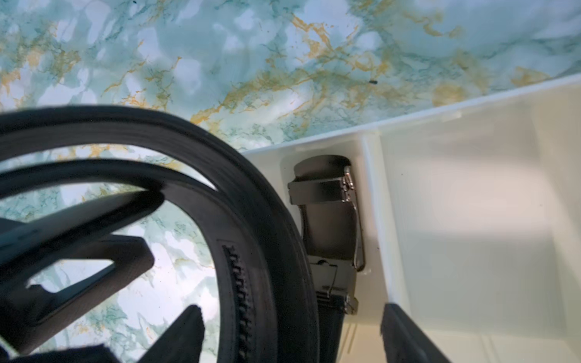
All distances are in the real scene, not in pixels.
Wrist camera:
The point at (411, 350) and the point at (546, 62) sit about 14.6 cm from each other.
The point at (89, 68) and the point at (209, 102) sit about 16.4 cm from each other.
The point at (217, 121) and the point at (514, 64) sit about 18.8 cm from each other.
